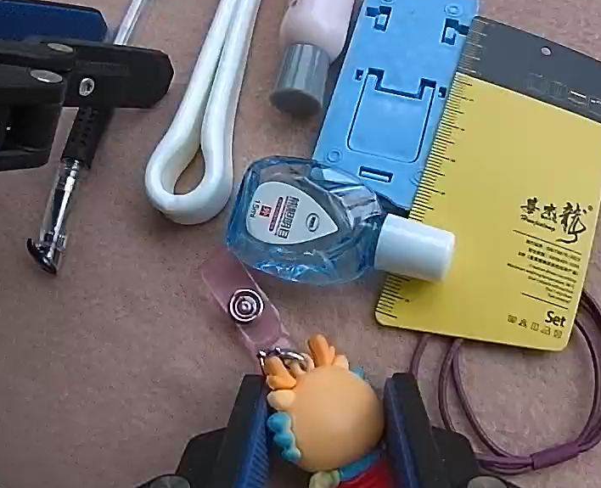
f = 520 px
Which of these is closer to the viewer: the spot at (x=565, y=150) or the spot at (x=406, y=462)? the spot at (x=406, y=462)
The spot at (x=210, y=487) from the spot at (x=548, y=277), distance? Roughly is fine. Spell it out. ten centimetres
Compute the norm of the vector from the spot at (x=116, y=300) to the pink strap near (x=244, y=304). Roughly is fine. Spell it out. Answer 'none' if you can't see it. four centimetres
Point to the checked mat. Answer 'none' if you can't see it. none
How far back from the lens is the orange cartoon doll keychain? Roughly is fine. Spell it out. Answer 'none' if you can't see it. eleven centimetres
